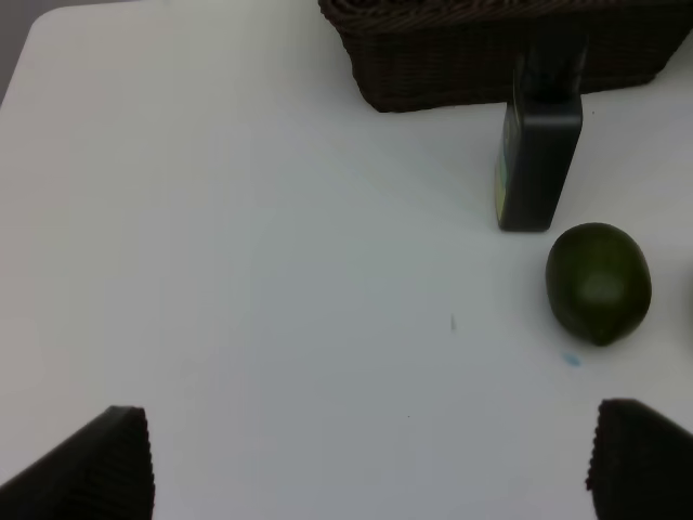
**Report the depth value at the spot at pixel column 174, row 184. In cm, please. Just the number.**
48.3

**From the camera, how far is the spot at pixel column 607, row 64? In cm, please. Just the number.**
49.0

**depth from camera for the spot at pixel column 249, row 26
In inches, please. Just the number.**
23.1

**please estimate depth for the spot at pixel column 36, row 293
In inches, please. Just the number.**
17.0

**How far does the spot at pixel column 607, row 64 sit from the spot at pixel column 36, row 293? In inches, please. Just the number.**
17.0

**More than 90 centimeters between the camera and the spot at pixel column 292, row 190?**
No.

